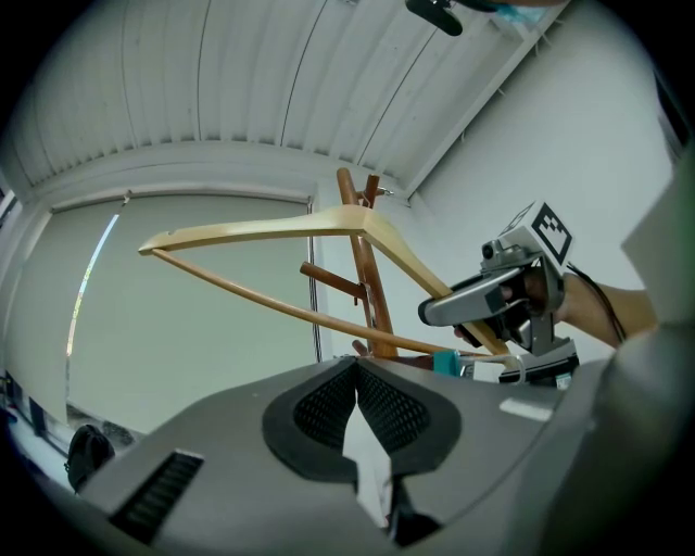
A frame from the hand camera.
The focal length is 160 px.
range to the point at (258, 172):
41in
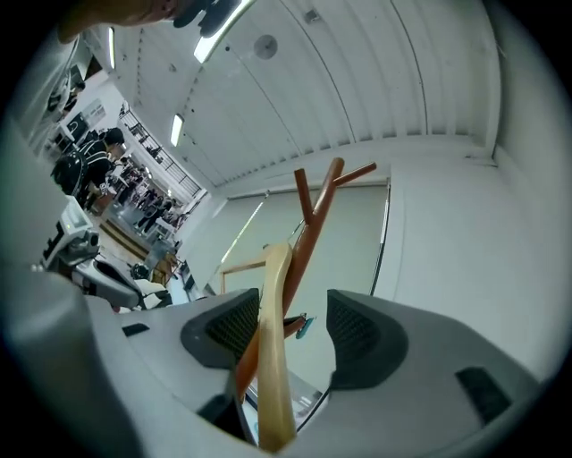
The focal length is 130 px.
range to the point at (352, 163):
47in
